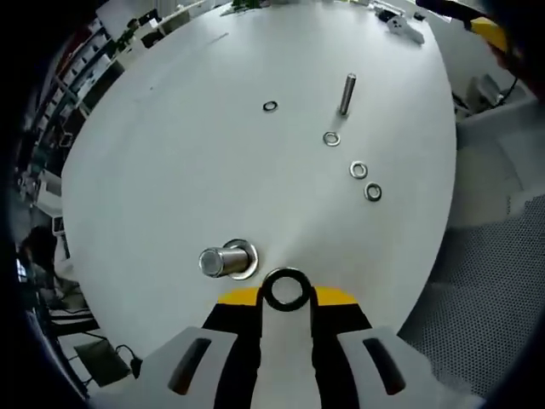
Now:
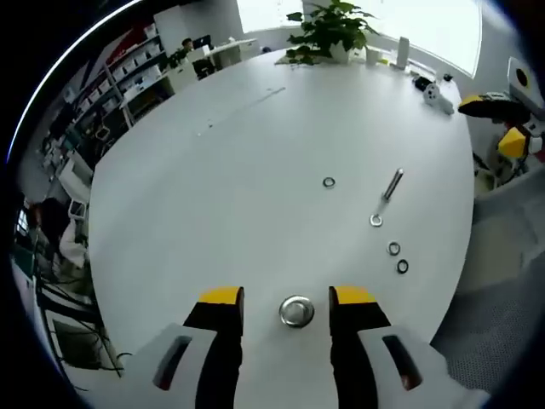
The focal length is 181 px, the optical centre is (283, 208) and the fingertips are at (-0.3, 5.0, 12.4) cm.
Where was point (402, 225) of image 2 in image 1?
[365, 142]
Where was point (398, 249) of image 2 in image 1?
[364, 171]
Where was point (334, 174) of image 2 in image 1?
[276, 97]
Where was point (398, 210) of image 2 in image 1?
[359, 125]
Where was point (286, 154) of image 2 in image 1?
[224, 90]
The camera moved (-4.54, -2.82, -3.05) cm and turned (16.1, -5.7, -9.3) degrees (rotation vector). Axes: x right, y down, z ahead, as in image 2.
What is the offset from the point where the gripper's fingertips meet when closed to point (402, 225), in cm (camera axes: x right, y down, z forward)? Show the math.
Same point in image 1: (365, 142)
Lens distortion: too large to triangulate
Depth by eye ~ 21.5 cm
Right of the camera ~ 16.8 cm
Down from the camera ~ 2.4 cm
From the fingertips = (right, down, depth) - fingertips = (16.8, 2.4, 21.5) - (-0.3, 5.0, 12.4) = (17.1, -2.6, 9.1) cm
Between the fingers? no
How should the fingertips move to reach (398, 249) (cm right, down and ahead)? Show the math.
Same point in image 1: (364, 171)
Lens distortion: too large to triangulate
Depth by eye ~ 20.0 cm
Right of the camera ~ 15.2 cm
Down from the camera ~ 5.4 cm
From the fingertips = (right, down, depth) - fingertips = (15.2, 5.4, 20.0) - (-0.3, 5.0, 12.4) = (15.5, 0.4, 7.6) cm
Between the fingers? no
